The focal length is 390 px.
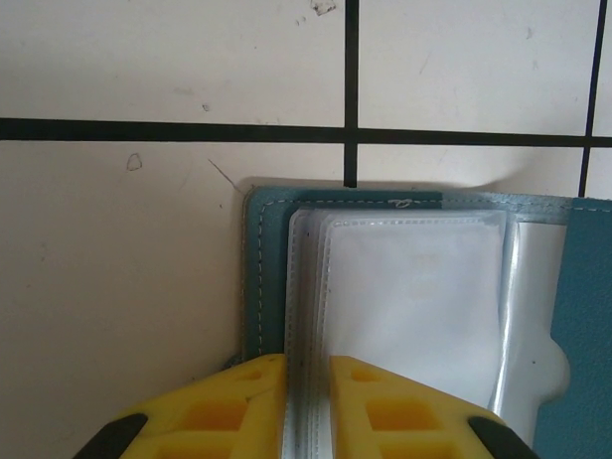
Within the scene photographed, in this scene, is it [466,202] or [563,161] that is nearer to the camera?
[466,202]

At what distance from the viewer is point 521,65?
0.401 feet

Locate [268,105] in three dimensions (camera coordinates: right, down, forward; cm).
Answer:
(-0.9, -2.8, 9.0)

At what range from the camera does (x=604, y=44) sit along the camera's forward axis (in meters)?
0.138

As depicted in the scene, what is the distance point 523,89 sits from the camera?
4.89 inches

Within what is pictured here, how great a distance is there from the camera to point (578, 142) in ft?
0.459

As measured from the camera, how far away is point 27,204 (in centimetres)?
7.3

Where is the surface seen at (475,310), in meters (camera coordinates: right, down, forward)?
(0.049, 0.024, 0.114)

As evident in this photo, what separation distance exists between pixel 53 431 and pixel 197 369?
0.031 meters

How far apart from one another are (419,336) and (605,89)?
11.6 cm

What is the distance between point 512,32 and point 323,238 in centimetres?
9.0

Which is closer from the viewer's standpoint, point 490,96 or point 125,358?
point 125,358

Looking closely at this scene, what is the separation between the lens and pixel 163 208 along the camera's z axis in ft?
0.275

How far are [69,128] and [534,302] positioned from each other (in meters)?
0.131

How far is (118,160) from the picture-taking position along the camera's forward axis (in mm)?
79

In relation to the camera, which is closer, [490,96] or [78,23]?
[78,23]

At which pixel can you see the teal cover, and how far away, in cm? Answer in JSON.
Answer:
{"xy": [268, 288], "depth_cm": 9.3}

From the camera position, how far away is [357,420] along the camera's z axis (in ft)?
0.204
